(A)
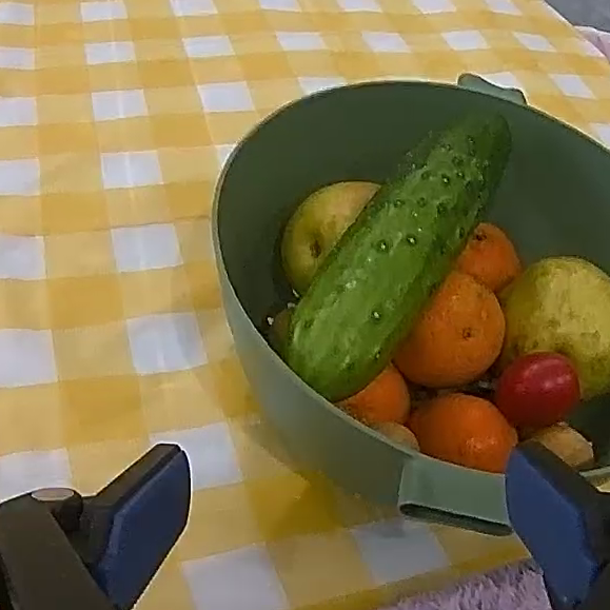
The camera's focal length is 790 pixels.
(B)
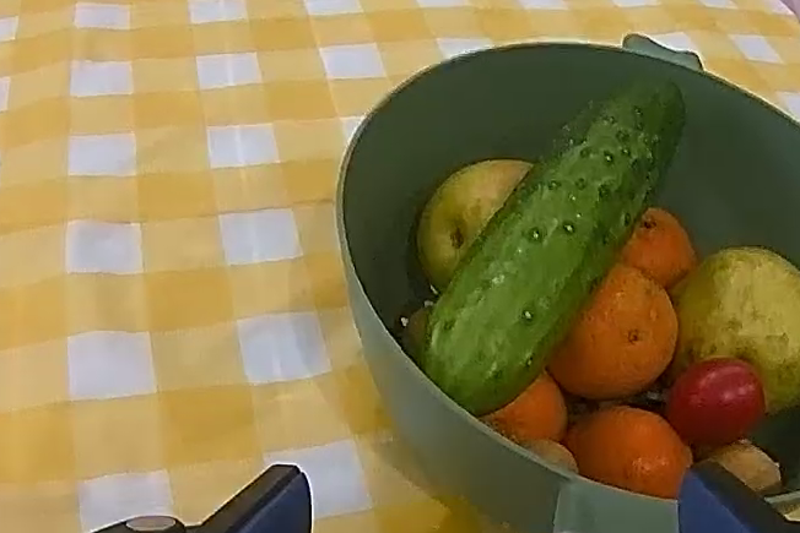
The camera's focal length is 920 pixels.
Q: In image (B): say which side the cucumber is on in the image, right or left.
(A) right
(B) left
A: (A) right
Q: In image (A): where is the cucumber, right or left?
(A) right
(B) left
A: (A) right
